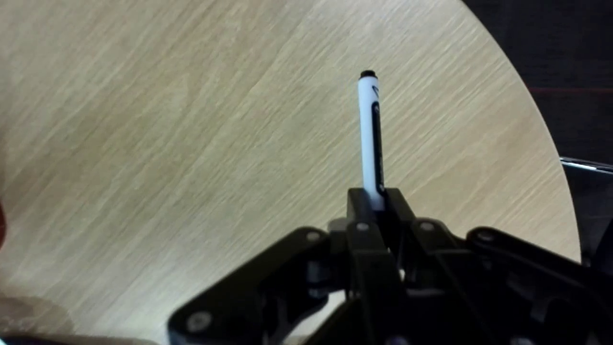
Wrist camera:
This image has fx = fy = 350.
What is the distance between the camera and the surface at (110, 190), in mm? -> Its depth is about 243 mm.
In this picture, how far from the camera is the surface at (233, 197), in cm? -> 25.8 cm from the camera.
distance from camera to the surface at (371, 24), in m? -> About 0.230 m from the camera.
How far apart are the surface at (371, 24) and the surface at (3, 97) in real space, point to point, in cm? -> Roughly 23.4 cm in a straight line.
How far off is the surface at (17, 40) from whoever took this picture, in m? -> Its depth is about 0.206 m.
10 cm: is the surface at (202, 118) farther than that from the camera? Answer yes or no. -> Yes
